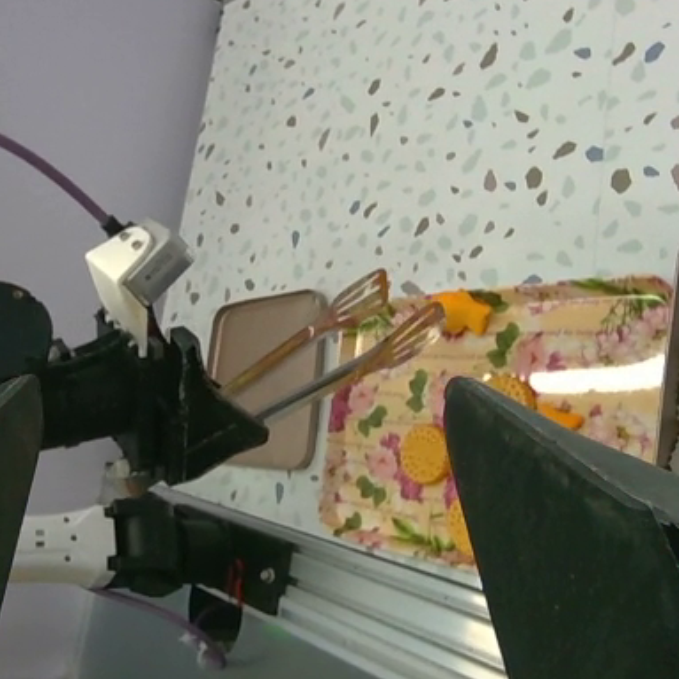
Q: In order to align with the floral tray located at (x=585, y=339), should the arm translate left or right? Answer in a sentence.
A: Relative to my fingers, the floral tray located at (x=585, y=339) is on my right.
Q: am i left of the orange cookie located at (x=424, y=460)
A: yes
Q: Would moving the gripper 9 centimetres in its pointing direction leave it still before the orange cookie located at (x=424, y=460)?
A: yes
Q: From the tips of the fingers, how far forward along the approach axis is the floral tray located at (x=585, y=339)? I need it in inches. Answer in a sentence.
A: Projected onto the approach axis, the distance from the fingertips to the floral tray located at (x=585, y=339) comes to 8.6 inches.
